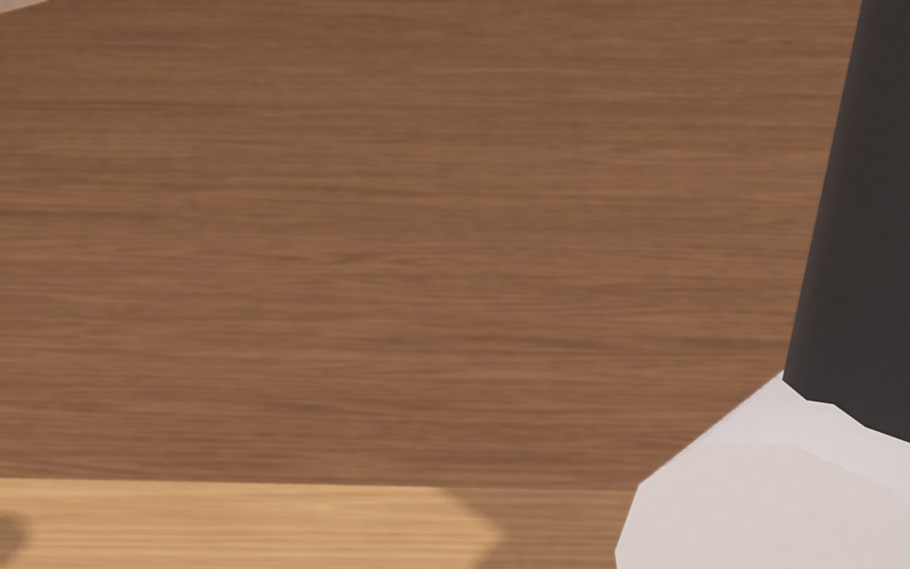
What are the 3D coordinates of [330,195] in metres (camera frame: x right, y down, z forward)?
(-0.201, -0.144, 2.334)

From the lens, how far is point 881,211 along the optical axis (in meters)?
0.215

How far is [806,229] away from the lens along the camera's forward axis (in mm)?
2230

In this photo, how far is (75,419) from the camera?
1.762 metres

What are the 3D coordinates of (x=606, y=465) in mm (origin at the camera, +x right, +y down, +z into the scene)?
(176, 211, 1680)

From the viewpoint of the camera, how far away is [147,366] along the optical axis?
73.66 inches

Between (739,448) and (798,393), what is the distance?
0.78 inches

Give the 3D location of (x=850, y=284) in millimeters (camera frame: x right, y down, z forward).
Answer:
(62, 0, 224)

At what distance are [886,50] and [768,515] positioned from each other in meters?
0.076

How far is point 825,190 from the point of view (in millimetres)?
232

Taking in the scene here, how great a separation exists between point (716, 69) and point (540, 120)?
0.456 metres

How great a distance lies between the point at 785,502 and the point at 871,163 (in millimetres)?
55

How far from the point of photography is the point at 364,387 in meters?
1.827

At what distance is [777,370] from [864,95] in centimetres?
169.5

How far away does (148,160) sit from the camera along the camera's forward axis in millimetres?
2459

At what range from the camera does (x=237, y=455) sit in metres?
1.696

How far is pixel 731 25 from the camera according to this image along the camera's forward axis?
122.26 inches
